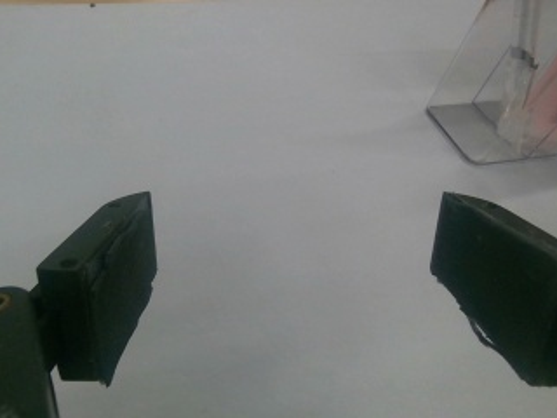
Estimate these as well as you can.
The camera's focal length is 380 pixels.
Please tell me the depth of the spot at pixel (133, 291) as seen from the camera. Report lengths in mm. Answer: Roughly 79 millimeters.
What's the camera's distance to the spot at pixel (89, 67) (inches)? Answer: Roughly 9.5 inches.
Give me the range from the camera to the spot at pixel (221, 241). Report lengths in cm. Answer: Approximately 17.6 centimeters.
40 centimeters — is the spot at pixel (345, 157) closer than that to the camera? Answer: yes
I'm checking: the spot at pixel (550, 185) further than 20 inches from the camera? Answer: no
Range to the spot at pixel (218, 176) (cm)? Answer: Around 20.1 centimeters.
